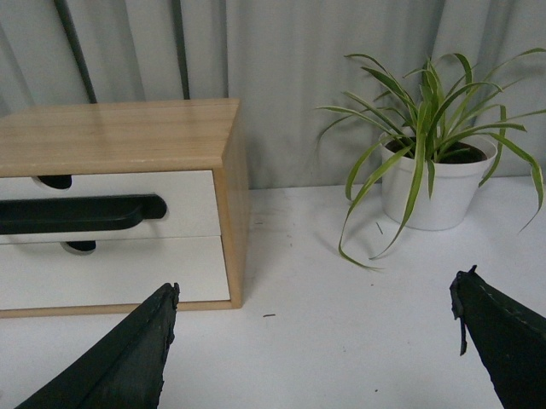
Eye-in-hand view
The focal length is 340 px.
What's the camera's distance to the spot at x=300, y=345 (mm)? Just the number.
393
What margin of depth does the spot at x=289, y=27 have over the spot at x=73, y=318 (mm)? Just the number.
103
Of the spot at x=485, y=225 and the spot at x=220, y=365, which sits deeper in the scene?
spot at x=485, y=225
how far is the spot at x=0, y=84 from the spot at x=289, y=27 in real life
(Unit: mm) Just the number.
490
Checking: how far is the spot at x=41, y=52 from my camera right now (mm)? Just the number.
534
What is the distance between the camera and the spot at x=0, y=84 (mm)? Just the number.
563
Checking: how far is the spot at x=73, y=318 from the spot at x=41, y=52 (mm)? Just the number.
418
